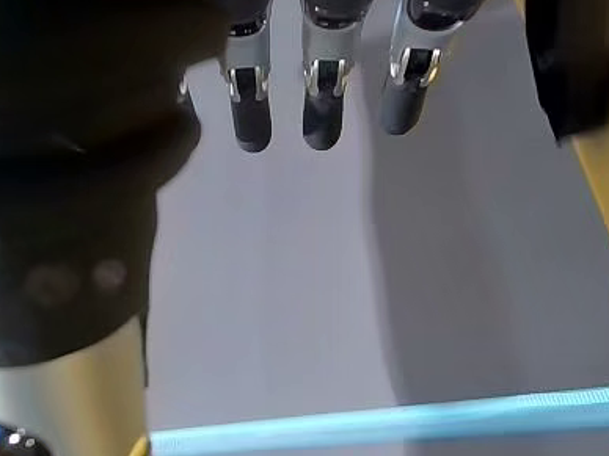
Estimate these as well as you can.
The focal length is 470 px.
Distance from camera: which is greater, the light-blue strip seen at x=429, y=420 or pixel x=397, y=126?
My answer is the light-blue strip seen at x=429, y=420.
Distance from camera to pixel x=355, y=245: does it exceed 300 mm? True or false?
true
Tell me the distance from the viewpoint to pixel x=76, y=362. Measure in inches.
Pixel x=76, y=362 sits about 2.6 in away.
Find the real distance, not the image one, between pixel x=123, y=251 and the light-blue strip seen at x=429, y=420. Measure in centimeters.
It's about 69.9 cm.
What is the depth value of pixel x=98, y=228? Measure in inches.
Its depth is about 2.3 in.
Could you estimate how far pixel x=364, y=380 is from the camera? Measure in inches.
I'd estimate 29.0 in.
